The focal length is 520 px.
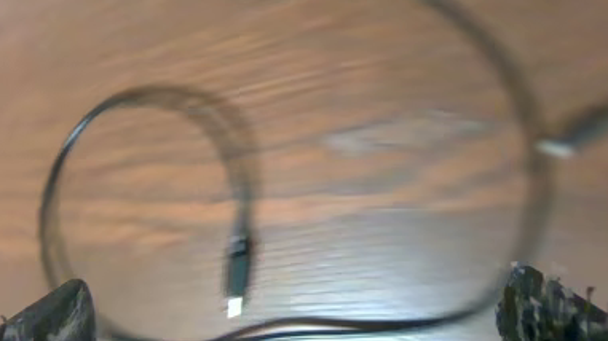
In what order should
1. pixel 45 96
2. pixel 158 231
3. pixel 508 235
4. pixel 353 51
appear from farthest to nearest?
pixel 45 96
pixel 158 231
pixel 353 51
pixel 508 235

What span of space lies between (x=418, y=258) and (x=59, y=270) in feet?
0.822

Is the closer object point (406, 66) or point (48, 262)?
point (406, 66)

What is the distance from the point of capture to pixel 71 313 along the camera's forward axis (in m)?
0.087

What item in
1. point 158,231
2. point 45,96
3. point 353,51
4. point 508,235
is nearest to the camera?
point 508,235

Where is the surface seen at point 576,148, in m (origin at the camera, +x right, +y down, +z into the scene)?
(0.134, -0.011, 0.258)

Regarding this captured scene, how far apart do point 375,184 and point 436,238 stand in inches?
1.69

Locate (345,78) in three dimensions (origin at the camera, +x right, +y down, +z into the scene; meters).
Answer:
(0.023, -0.052, 0.293)

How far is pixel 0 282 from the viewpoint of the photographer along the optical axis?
385mm

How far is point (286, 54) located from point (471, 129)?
11.3cm

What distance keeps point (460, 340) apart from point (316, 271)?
3.32 inches

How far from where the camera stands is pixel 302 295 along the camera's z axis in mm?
308

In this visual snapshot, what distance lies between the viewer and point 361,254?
295mm

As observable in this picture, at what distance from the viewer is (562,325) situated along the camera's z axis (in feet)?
0.255

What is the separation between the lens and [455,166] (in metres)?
0.277

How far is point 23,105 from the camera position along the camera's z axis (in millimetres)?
372

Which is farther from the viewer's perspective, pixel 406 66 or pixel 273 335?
pixel 273 335

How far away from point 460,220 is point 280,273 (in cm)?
10.8

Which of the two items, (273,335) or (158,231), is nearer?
(273,335)

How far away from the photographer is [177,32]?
1.074 feet

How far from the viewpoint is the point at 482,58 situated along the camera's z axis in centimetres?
27.0

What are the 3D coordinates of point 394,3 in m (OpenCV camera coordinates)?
(0.050, -0.092, 0.283)

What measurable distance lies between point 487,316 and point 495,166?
7.8 cm
